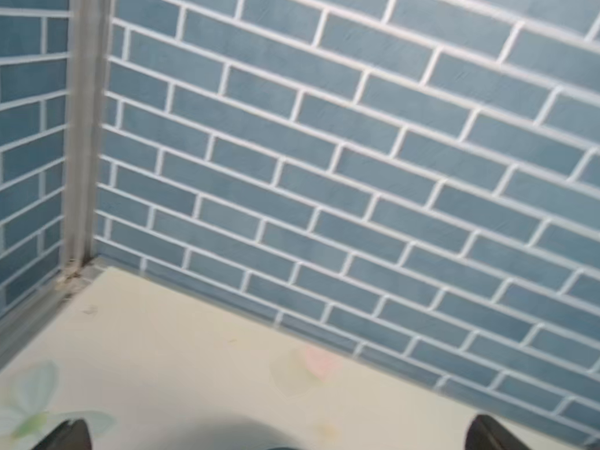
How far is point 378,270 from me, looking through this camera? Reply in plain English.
49.5 cm from the camera.
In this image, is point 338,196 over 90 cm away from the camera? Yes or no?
No.
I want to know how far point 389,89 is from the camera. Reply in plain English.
Maybe 39.6 cm.
